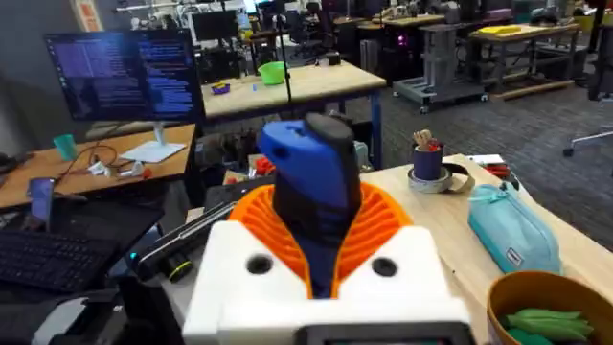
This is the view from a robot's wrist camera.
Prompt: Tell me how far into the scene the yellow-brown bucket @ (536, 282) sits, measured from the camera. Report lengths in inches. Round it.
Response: The depth is 18 in.

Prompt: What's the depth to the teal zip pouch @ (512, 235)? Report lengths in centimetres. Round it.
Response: Its depth is about 58 cm.

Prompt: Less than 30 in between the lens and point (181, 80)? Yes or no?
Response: no

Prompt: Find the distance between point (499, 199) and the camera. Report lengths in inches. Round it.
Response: About 25 in.

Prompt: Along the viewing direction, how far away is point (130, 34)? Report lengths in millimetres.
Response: It's 1139 mm away.

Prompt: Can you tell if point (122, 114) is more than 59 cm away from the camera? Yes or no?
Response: yes

